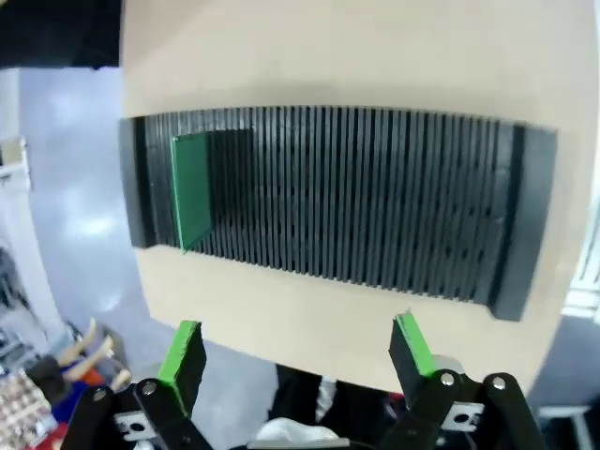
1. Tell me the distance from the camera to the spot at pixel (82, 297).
238.7 cm.
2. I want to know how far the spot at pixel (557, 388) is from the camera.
102.0 cm.
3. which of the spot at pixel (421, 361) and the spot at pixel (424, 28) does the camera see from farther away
The spot at pixel (424, 28).
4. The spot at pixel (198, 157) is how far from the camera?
35.1 cm.
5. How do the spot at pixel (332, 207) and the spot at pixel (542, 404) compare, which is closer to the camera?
The spot at pixel (332, 207).
